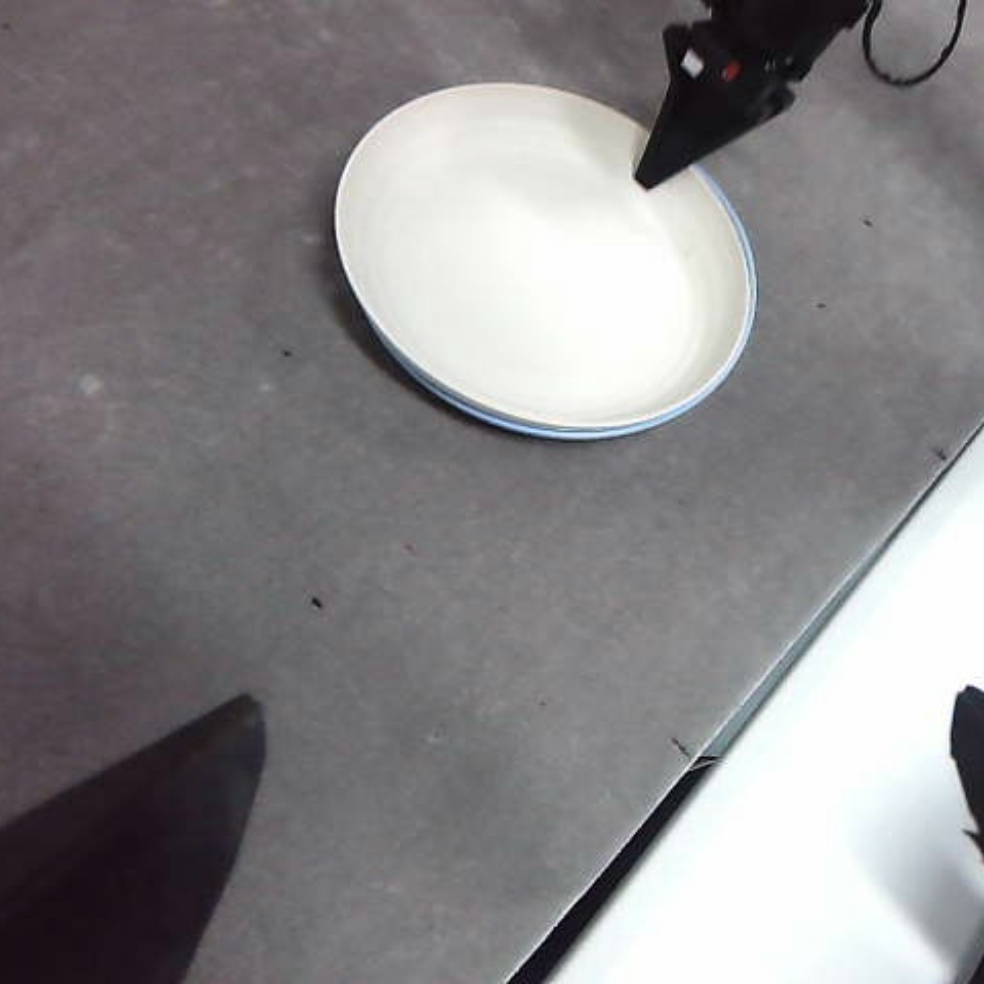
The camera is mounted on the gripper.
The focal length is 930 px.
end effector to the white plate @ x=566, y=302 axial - 368 millimeters
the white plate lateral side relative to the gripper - Left
